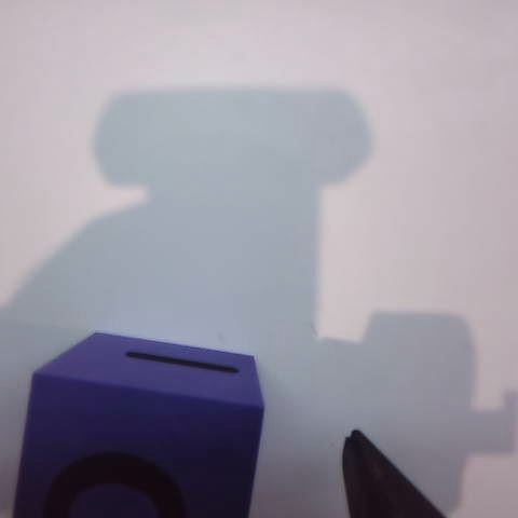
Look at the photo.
how far forward must the claw go to be level with the purple block at (144, 428)
(Unit: centimetres) Just the number. Answer: 0.7
Relative to the gripper, how far over to the left or right is the purple block at (144, 428) (centimetres)? Answer: left: 0.6
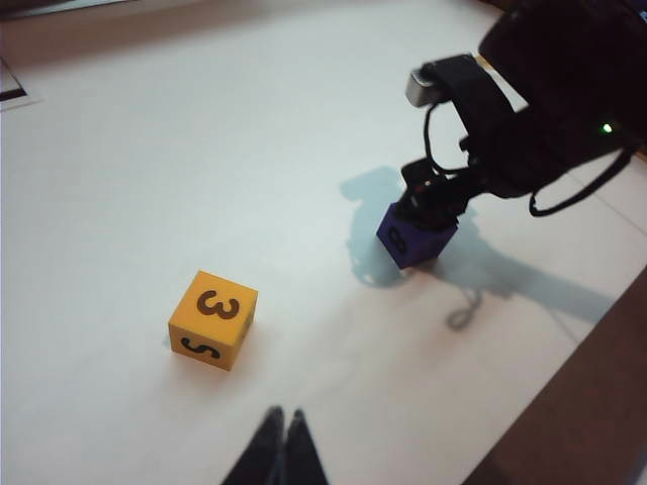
how far forward must the claw go to be level with the yellow block at (209, 322)
(Unit: centimetres) Just the number. Answer: 20.7
Relative to the gripper, how far over to the left or right is the yellow block at (209, 322) (centimetres)? Answer: left: 8.4
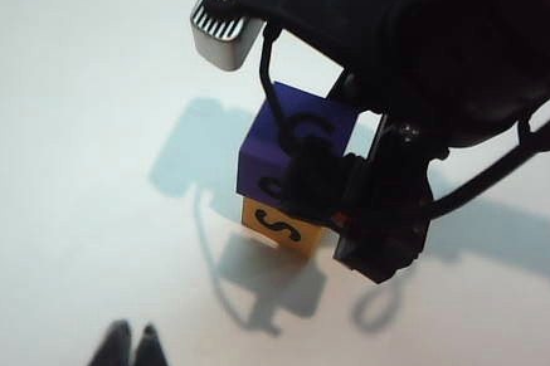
how far forward must the claw go to be level with the purple block at (262, 160)
(Unit: centimetres) Just the number. Answer: 18.8
Relative to the gripper, how far over to the left or right is the purple block at (262, 160) (centimetres)? Answer: right: 4.5
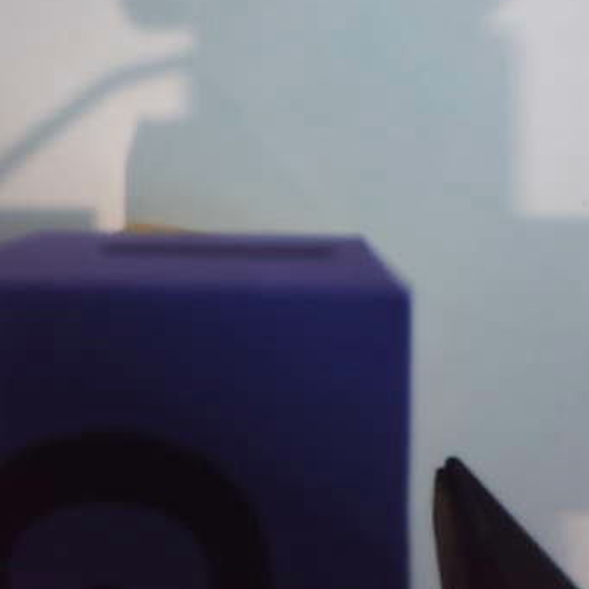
Relative to the gripper, how far over to the left or right is the purple block at (134, 416) (centimetres)? Answer: left: 0.3
